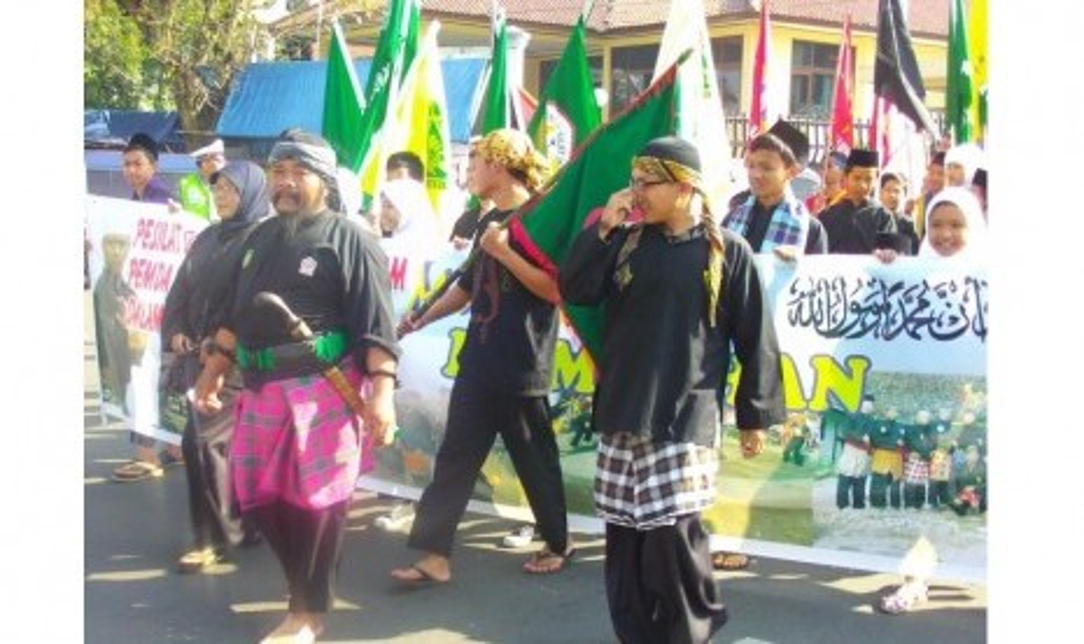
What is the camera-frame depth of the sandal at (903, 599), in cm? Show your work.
Edges: (882, 612), (926, 584)
True size across the view ≈ 19.3 cm
Size in the image = √((926 − 882)² + (612 − 584)²) = 52 px
Focal length ≈ 1310 px
Depth = focal length × true size / size in the image = 1310 × 19.3 / 52 = 486.2 cm
